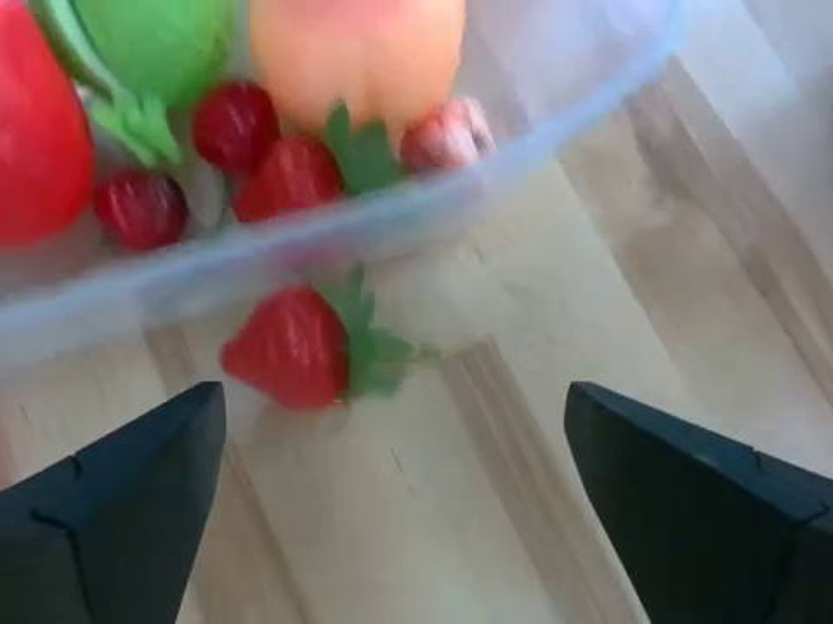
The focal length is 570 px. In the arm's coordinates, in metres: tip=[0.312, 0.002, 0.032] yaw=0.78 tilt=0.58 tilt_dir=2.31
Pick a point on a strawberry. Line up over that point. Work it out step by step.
Strawberry: pixel (301, 349)
Where the gripper would land: (393, 415)
Gap right in the image ≈ -0.023 m
Gap up in the image ≈ 0.014 m
Image right, in the arm's axes = (cos(yaw), sin(yaw)) = (cos(0.78), sin(0.78)) = (0.711, 0.703)
Image up, in the arm's axes = (-sin(yaw), cos(yaw)) = (-0.703, 0.711)
Move = gap right × image right + gap up × image up = -0.023 × (0.711, 0.703) + 0.014 × (-0.703, 0.711) = (-0.026, -0.006) m
Target = tip + move = (0.312, 0.002) + (-0.026, -0.006) = (0.286, -0.004) m
Length of the move = √((-0.026)² + (-0.006)²) = 0.027 m
Lined up before moving (within 0.02 m)? 0.027 ≥ 0.02, so no
